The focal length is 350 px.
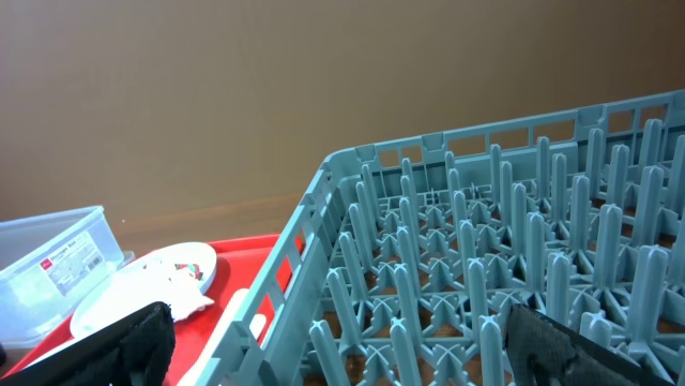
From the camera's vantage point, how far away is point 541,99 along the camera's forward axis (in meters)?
0.546

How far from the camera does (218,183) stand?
0.687 m

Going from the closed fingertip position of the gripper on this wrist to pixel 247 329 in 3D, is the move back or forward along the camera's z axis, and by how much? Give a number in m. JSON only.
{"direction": "forward", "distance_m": 0.149}

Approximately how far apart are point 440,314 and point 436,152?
0.241m

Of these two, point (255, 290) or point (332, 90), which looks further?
point (332, 90)

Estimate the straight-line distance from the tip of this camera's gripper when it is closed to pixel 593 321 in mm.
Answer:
166

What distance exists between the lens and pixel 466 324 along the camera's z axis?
294mm

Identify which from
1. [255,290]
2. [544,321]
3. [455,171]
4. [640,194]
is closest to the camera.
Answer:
[544,321]

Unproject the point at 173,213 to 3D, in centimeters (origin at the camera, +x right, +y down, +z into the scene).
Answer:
(-34.9, 4.6, 73.1)

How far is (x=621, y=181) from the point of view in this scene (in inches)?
13.86

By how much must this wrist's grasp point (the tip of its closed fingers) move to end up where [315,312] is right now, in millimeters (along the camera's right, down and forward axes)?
(-24, 85, 250)

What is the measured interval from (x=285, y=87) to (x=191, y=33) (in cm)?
17.5

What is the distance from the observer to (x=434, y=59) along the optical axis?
54.0 centimetres

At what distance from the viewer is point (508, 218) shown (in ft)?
1.288

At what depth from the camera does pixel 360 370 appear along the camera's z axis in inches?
11.21

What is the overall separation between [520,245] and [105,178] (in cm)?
77.0

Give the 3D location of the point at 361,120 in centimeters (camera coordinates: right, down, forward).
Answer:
(3.8, -12.2, 59.6)

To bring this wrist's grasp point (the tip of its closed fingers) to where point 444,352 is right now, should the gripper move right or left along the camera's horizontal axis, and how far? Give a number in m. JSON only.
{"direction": "right", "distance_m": 0.083}

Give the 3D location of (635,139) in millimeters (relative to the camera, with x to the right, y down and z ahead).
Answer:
(364, -64, 423)

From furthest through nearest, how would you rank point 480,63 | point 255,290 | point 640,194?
point 480,63 → point 640,194 → point 255,290

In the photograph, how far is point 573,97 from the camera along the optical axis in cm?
53.9

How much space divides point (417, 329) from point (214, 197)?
0.533 m

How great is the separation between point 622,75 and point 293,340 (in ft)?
1.961

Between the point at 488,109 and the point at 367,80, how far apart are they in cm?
20.2

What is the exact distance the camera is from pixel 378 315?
31.4 centimetres

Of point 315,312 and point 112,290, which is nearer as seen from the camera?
point 315,312
